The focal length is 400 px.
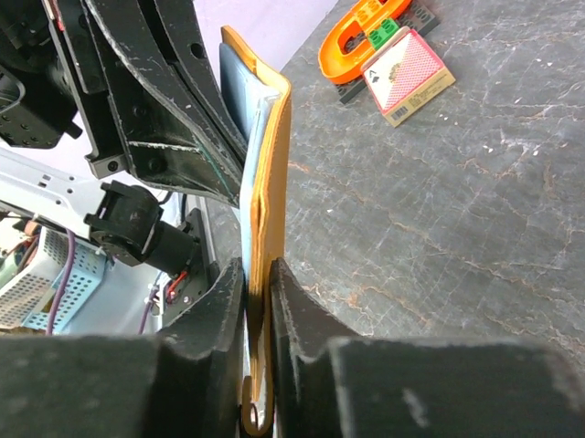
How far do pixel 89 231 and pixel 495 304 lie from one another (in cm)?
41.7

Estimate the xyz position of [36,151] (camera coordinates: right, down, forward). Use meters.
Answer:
(-0.477, -0.127, 0.696)

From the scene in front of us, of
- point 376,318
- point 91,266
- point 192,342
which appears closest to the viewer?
point 192,342

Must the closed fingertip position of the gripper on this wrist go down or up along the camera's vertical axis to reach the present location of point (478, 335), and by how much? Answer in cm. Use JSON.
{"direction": "down", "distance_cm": 5.2}

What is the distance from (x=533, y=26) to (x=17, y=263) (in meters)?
0.889

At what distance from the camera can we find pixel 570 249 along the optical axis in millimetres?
230

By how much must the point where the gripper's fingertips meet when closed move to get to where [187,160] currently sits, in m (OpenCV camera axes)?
(-0.039, -0.047, 0.045)

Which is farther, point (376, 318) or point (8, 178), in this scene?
point (8, 178)

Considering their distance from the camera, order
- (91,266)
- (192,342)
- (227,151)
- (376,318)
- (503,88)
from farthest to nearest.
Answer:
(91,266), (503,88), (376,318), (227,151), (192,342)

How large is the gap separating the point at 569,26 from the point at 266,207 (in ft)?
1.032

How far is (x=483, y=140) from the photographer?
1.008 ft

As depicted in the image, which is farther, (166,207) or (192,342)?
(166,207)

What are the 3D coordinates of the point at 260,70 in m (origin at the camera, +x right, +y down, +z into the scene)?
(-0.012, -0.054, 0.144)

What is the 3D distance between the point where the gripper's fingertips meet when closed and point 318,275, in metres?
0.219

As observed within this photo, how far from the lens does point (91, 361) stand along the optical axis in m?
0.033

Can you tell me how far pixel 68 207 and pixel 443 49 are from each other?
1.425 feet

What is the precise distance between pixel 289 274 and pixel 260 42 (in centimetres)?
67.7

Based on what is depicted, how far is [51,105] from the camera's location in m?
0.275

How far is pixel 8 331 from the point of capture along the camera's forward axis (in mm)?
811

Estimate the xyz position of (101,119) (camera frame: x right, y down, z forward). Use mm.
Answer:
(-102, -53, 203)

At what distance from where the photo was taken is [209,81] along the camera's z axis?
185mm

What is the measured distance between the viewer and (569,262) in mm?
227

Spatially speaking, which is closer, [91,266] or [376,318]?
[376,318]

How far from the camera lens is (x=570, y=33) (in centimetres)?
30.0

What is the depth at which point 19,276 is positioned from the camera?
71.8 centimetres

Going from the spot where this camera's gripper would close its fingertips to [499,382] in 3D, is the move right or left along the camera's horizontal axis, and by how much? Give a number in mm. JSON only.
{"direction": "right", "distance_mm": 30}

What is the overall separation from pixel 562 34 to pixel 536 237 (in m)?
0.167
